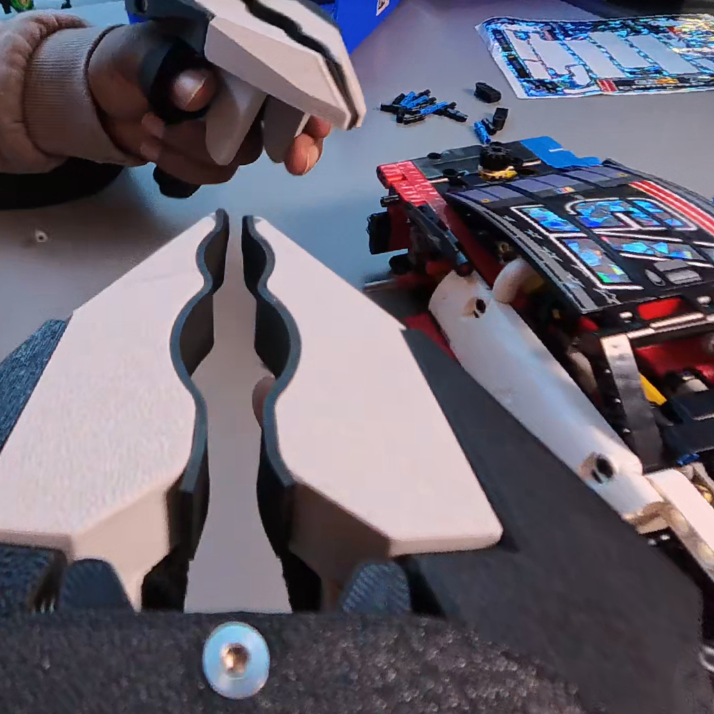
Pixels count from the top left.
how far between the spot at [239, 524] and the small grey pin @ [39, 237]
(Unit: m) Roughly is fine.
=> 0.21 meters
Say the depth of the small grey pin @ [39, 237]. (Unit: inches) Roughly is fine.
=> 11 inches
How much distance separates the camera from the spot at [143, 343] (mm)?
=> 86 millimeters
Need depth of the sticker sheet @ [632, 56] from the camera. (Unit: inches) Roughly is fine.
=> 19 inches
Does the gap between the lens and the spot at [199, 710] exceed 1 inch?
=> Yes
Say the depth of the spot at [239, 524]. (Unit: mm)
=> 198 millimeters
